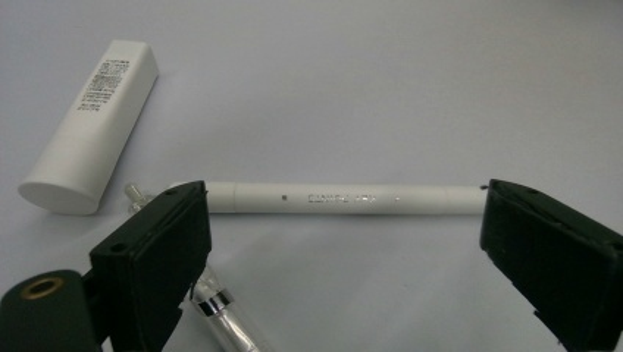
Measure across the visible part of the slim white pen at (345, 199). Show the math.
Physical size: about 1.2 cm
Endpoints: (345, 213), (346, 185)
Size in the image = sqrt((346 - 345)^2 + (213 - 185)^2) = 28 px
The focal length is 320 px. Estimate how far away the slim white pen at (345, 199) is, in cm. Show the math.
Depth = focal length * physical size / size in the image = 320 * 1.2 / 28 = 13.7 cm
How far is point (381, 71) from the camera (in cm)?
19.7
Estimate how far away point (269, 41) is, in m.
0.20
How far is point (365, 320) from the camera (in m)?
0.12
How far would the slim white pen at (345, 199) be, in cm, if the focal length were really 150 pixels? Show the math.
Depth = focal length * physical size / size in the image = 150 * 1.2 / 28 = 6.4 cm
